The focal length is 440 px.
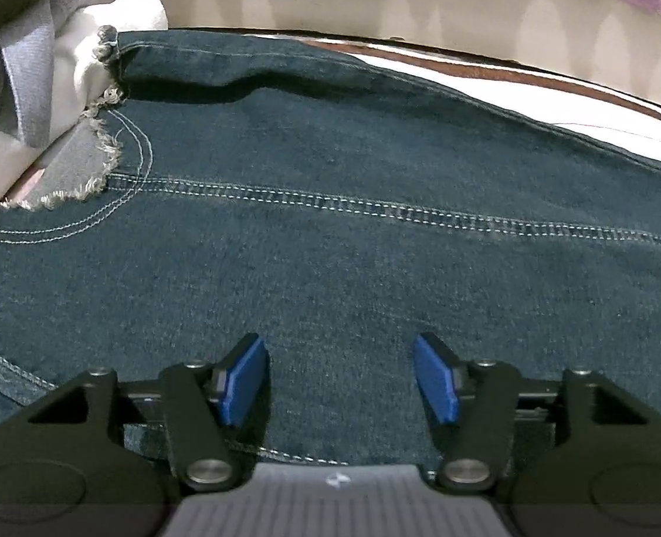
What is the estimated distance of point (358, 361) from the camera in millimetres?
157

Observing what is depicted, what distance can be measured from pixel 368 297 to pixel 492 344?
5.2cm

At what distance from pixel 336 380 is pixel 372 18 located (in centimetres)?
29.0

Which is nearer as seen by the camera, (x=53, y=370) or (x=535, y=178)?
(x=53, y=370)

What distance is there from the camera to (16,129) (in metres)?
0.223

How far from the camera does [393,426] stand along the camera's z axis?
0.141m

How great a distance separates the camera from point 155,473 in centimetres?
5.9

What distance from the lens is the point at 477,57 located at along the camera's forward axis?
1.013ft

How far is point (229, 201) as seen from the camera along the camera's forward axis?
0.661 feet

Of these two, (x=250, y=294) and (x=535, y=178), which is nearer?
(x=250, y=294)

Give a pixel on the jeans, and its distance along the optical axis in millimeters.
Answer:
[389,231], 190 millimeters

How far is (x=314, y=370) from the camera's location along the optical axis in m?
0.155

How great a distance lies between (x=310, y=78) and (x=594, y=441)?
0.215 meters

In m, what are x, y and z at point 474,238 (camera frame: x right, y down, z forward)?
(0.064, -0.013, 0.186)

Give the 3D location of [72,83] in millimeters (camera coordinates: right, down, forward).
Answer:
(-186, -130, 253)

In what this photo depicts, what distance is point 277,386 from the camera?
0.152 meters

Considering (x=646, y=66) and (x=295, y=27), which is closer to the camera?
(x=646, y=66)

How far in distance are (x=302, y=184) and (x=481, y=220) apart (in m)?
0.086
